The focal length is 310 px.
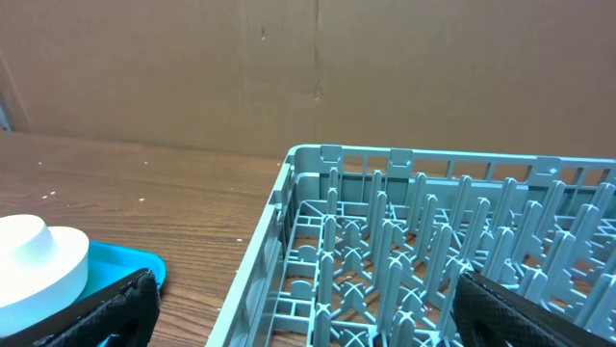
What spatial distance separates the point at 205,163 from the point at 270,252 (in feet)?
1.326

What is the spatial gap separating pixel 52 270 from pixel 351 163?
1.190 ft

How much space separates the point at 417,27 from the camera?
499 mm

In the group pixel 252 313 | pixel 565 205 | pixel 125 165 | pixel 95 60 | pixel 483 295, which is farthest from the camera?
pixel 95 60

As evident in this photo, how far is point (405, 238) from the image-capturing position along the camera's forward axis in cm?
41.3

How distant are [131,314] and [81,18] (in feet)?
2.610

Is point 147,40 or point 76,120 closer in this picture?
point 147,40

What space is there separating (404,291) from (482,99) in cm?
38.6

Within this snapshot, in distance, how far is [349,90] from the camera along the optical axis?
56.9 cm

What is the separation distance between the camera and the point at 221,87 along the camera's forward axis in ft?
2.064

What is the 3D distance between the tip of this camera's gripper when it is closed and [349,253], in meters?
0.250

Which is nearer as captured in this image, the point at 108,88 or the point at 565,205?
the point at 565,205

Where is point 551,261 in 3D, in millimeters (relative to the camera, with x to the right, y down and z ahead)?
(232, 84, 292)

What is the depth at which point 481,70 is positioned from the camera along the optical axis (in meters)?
0.502

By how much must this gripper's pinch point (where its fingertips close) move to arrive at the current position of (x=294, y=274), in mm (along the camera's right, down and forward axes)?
(-12, 78, 253)

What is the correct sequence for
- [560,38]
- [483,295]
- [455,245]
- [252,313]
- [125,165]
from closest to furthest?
[483,295]
[252,313]
[455,245]
[560,38]
[125,165]

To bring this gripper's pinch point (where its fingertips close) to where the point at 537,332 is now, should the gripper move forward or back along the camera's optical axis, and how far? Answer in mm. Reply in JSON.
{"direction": "back", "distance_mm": 33}

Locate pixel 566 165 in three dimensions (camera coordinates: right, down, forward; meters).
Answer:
(0.338, -0.009, 0.399)

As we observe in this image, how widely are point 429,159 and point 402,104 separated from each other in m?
0.174

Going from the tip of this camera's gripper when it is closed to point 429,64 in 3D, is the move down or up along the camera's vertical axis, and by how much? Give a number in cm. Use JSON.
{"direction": "up", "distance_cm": 21.5}

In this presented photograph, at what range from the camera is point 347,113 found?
58.7cm

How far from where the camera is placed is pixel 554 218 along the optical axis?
1.242 ft

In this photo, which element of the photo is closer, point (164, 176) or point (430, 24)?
point (430, 24)

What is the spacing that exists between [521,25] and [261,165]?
1.606ft

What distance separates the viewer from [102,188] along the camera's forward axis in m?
0.539

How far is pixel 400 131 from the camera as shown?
1.893ft

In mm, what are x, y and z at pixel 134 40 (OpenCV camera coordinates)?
(-352, -270, 638)
